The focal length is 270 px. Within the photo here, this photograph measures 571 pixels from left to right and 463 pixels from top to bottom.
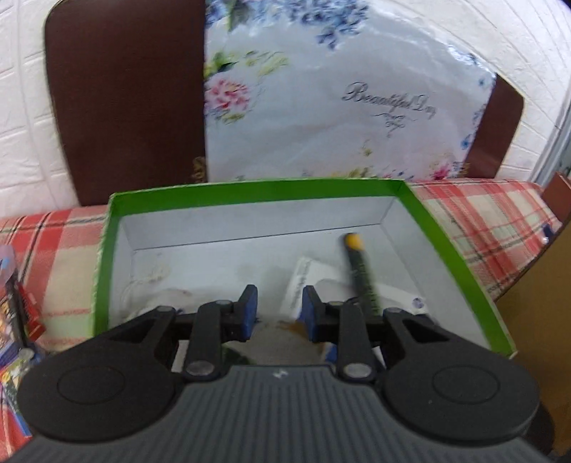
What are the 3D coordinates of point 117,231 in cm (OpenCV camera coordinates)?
(-12.9, 0.0, 17.5)

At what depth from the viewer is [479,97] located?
333 millimetres

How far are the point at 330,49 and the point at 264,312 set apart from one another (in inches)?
10.46

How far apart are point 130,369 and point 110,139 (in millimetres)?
259

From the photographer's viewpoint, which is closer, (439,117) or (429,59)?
(429,59)

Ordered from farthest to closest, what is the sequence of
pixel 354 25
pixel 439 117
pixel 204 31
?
1. pixel 439 117
2. pixel 354 25
3. pixel 204 31

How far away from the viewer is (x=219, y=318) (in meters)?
0.086

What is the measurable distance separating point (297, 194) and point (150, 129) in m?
0.165

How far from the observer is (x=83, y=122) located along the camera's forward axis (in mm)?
199

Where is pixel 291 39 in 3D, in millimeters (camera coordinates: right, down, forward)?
(7, -189, 212)

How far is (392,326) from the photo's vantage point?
8.1cm

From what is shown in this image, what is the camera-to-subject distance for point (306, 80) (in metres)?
0.249

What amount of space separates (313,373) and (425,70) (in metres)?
0.379

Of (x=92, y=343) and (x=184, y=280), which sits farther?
(x=184, y=280)

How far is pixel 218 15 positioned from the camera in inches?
6.87

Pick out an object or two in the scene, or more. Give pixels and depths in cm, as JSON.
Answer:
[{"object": "green box", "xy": [250, 191], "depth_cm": 21.6}, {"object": "plaid cloth", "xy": [60, 249], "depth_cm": 20.9}, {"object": "floral plastic bag", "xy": [339, 107], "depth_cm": 28.5}]

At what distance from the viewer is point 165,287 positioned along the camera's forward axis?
0.206 meters

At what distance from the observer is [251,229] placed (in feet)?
0.810
